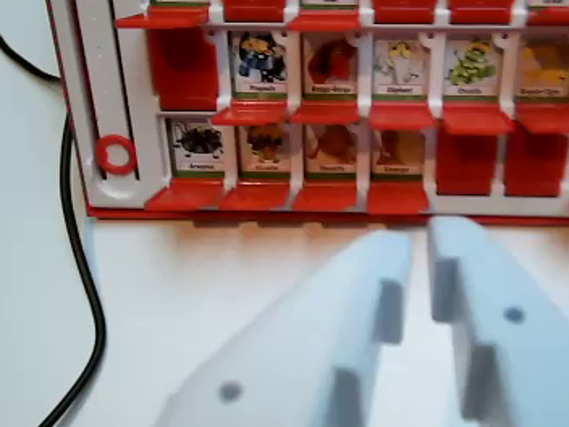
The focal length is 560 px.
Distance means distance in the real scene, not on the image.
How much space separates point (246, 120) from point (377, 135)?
2.35 inches

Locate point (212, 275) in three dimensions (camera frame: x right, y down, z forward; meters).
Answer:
(-0.033, 0.029, 0.275)

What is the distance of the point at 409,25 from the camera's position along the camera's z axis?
0.726 ft

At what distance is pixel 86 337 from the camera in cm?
27.2

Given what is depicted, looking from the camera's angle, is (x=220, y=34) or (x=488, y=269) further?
(x=220, y=34)

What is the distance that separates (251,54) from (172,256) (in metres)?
0.104

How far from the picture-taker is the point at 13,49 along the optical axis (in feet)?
1.118

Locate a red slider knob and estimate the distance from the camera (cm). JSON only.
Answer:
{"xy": [113, 152], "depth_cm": 27.3}

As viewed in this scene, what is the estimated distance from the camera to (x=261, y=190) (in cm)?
27.0

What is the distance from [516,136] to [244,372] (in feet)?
0.666

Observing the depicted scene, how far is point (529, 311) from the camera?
77 millimetres

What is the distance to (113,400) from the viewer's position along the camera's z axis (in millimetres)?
260

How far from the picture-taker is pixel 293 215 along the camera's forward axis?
27.9 cm

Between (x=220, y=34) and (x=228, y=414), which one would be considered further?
(x=220, y=34)

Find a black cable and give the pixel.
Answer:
(89, 288)

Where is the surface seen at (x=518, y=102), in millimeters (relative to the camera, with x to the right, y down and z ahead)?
(102, -49, 232)

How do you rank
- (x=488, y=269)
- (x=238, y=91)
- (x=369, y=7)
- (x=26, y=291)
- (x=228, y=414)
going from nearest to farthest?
(x=228, y=414) → (x=488, y=269) → (x=369, y=7) → (x=238, y=91) → (x=26, y=291)

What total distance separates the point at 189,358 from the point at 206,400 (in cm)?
20.1

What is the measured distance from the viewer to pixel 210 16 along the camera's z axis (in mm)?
233
